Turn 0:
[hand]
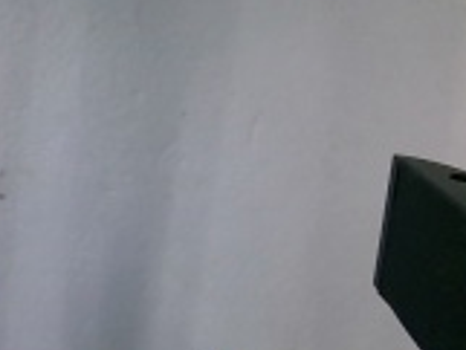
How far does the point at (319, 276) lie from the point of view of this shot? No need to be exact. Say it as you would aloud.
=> twenty-one centimetres
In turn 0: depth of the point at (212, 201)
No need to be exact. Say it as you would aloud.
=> twenty-one centimetres
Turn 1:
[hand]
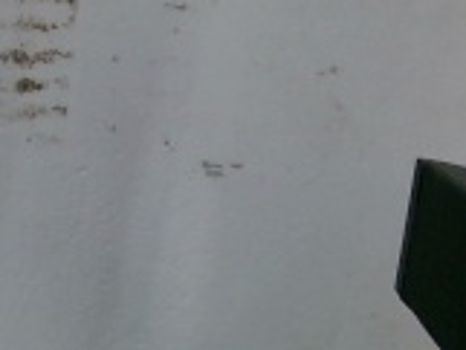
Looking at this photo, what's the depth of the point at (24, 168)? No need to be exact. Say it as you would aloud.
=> twenty-five centimetres
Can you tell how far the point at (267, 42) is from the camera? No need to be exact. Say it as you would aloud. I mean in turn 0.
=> twenty centimetres
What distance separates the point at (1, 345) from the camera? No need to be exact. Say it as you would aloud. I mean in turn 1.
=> twenty-five centimetres
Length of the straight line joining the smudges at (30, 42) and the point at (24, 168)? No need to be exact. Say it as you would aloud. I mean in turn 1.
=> five centimetres
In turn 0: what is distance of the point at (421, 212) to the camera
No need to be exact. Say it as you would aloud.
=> ten centimetres
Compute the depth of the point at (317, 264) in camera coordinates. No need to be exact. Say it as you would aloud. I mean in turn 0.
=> twenty-one centimetres
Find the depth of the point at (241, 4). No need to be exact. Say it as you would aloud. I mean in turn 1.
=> twenty-five centimetres
